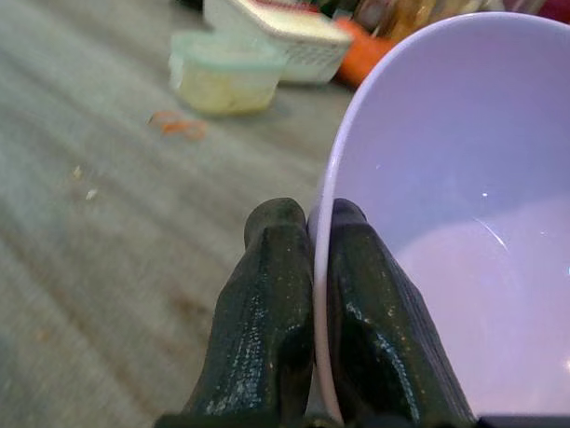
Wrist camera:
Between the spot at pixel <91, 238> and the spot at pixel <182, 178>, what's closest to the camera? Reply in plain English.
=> Between the spot at pixel <91, 238> and the spot at pixel <182, 178>, the one more in the foreground is the spot at pixel <91, 238>.
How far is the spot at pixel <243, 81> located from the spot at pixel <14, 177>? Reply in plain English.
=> distance from the spot at pixel <243, 81> to the spot at pixel <14, 177> is roughly 15.7 cm
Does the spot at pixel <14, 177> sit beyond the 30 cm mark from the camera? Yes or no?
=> no
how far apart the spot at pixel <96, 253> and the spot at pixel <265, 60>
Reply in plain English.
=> Between the spot at pixel <96, 253> and the spot at pixel <265, 60>, the distance is 20.0 cm.
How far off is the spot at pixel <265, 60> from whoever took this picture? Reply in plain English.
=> By my estimate, the spot at pixel <265, 60> is 29.7 cm from the camera.
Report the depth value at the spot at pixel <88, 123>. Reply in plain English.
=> The camera is separated from the spot at pixel <88, 123> by 25.0 cm.
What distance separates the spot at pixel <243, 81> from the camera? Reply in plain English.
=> From the lens, the spot at pixel <243, 81> is about 27.7 cm away.
